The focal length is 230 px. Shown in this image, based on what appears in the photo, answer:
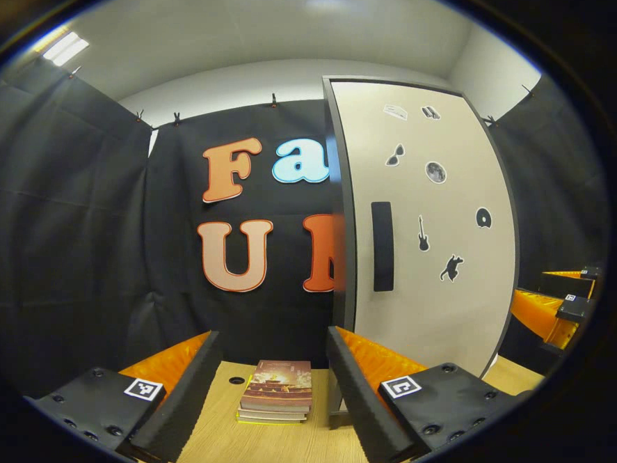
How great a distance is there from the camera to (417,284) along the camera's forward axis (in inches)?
13.26

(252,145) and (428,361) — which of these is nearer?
(428,361)

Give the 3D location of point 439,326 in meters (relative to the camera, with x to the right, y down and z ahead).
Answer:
(0.252, 0.194, 0.326)

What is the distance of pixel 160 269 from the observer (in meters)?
0.79

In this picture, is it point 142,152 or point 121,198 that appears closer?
point 121,198

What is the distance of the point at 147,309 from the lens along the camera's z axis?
71.1 cm

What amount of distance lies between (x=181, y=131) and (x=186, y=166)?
0.26m

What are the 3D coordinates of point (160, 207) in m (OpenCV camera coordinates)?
(-0.662, -0.127, 0.836)

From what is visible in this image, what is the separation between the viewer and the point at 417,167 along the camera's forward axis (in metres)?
0.36

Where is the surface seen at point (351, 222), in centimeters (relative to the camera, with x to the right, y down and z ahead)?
(6.9, -1.6, 34.7)

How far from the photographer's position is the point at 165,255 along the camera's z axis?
32.06 inches

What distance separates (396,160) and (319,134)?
2.150 ft

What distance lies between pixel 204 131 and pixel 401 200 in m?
1.00

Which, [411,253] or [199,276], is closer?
[411,253]

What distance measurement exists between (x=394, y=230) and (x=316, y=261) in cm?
45.6

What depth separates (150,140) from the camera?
876 millimetres

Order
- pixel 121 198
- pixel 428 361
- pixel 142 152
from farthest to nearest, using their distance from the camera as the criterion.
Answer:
pixel 142 152 → pixel 121 198 → pixel 428 361

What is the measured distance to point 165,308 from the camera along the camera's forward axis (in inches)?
30.16

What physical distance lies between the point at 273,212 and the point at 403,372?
782 mm

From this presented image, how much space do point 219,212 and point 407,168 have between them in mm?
729

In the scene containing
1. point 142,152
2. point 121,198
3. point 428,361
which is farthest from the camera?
point 142,152

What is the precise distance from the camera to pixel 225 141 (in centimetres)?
90.2

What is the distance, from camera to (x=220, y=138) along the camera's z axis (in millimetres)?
905
